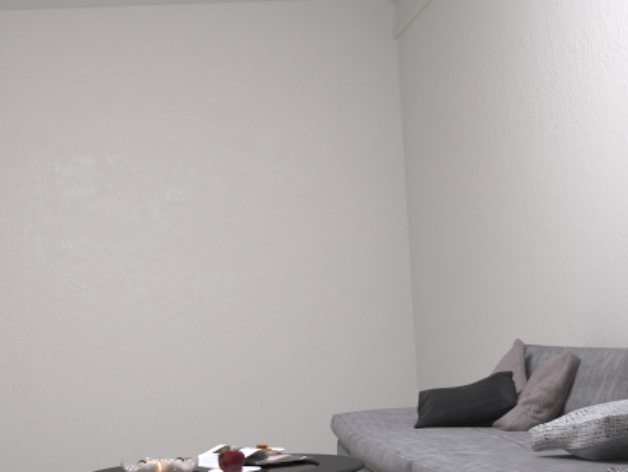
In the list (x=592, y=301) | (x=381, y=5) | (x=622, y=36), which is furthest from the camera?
(x=381, y=5)

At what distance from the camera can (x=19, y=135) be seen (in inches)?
347

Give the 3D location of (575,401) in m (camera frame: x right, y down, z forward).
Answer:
(0.98, 0.62, 4.82)

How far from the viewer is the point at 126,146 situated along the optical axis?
8907 millimetres

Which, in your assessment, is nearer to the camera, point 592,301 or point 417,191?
point 592,301

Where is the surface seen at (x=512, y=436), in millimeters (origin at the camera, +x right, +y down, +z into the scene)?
(721, 728, 4655)

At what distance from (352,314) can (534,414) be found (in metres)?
4.22

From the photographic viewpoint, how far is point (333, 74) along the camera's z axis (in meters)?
9.17

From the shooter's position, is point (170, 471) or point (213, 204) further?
point (213, 204)

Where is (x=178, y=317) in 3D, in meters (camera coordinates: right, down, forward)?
(-0.94, 0.57, 8.86)

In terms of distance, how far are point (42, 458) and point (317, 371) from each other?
2000 millimetres

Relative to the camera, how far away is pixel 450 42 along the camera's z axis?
786cm

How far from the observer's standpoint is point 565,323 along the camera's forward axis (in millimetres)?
6072

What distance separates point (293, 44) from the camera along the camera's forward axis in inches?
360

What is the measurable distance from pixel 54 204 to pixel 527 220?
364 cm

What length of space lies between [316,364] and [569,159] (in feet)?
11.4

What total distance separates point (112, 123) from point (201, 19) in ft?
3.17

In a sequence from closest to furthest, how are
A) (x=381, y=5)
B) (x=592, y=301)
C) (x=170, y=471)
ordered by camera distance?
(x=170, y=471), (x=592, y=301), (x=381, y=5)

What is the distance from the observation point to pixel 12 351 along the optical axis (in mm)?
8675

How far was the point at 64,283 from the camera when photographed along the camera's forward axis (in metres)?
8.76

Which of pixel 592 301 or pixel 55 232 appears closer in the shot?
pixel 592 301

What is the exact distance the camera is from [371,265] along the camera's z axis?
910cm

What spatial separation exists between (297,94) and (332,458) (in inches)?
204
